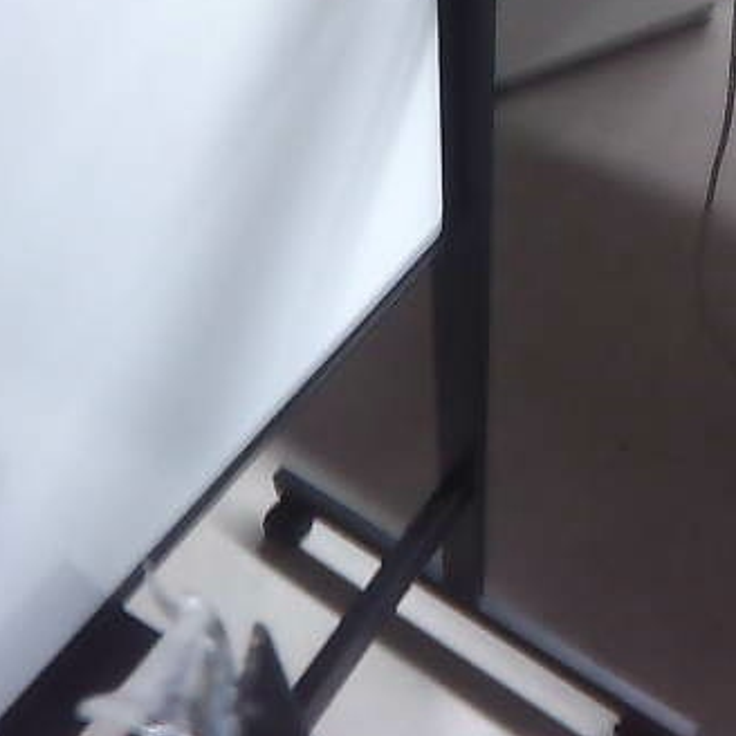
Question: How far laterally do the gripper fingers have to travel to be aligned with the whiteboard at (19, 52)?
Answer: Should be 9.7 cm to the left.

Question: How far forward until the jaws are level with the whiteboard?
Answer: The whiteboard is 26.6 cm ahead.

